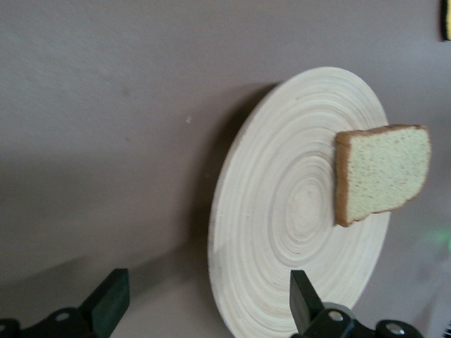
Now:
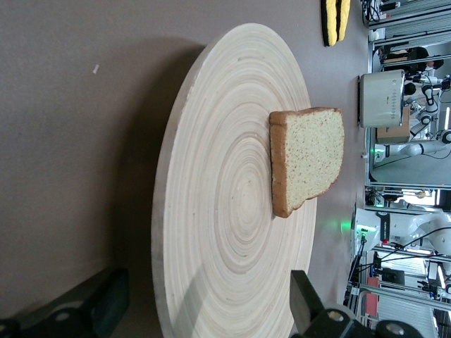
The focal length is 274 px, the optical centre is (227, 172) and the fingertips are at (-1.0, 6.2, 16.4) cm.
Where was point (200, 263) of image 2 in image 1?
[251, 252]
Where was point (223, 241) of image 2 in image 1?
[275, 239]
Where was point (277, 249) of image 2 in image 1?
[335, 253]
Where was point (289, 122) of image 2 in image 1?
[354, 143]
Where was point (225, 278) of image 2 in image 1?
[274, 267]
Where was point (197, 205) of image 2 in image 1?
[251, 210]
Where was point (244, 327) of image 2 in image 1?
[287, 308]
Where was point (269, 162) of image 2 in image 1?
[334, 176]
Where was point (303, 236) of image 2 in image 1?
[368, 247]
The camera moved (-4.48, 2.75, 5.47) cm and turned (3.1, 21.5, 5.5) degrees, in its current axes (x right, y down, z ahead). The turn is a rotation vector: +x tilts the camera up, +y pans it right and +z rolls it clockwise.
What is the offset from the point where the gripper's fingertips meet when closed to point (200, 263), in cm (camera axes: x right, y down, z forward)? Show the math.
Same point in image 1: (251, 252)
Lens distortion: small
Corrected for the turn = (251, 252) rotated by (-3.1, -21.5, -5.5) degrees = (154, 274)
Shift in x = 154 - 200 = -46 px
Pixels from centre = 154 - 227 = -73 px
Depth = (focal length × move right - pixels from centre × move ahead) / shift = (274 × (-4.48) - (-73) × 5.47) / (-46) = (-1227.52 - (-399.31)) / (-46) = -828.21 / (-46) = 18.0 cm
Right of the camera = (x - centre x) × depth / focal length = (200 - 227) × 18.0 / 274 = -1.8 cm
Down from the camera = (y - centre y) × depth / focal length = (263 - 172) × 18.0 / 274 = 6.0 cm
Offset = (right, down, depth) - fingertips = (-1.8, 6.0, 18.0) - (-1.0, 6.2, 16.4) = (-0.8, -0.2, 1.6) cm
Between the fingers? no
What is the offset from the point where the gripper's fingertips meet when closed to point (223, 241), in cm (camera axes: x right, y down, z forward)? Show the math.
Same point in image 1: (275, 239)
Lens distortion: small
Corrected for the turn = (275, 239) rotated by (-3.1, -21.5, -5.5) degrees = (178, 255)
Shift in x = 178 - 223 = -45 px
Pixels from centre = 178 - 227 = -49 px
Depth = (focal length × move right - pixels from centre × move ahead) / shift = (274 × (-4.48) - (-49) × 5.47) / (-45) = (-1227.52 - (-268.03)) / (-45) = -959.49 / (-45) = 21.3 cm
Right of the camera = (x - centre x) × depth / focal length = (223 - 227) × 21.3 / 274 = -0.3 cm
Down from the camera = (y - centre y) × depth / focal length = (241 - 172) × 21.3 / 274 = 5.4 cm
Offset = (right, down, depth) - fingertips = (-0.3, 5.4, 21.3) - (-1.0, 6.2, 16.4) = (0.7, -0.8, 4.9) cm
Between the fingers? no
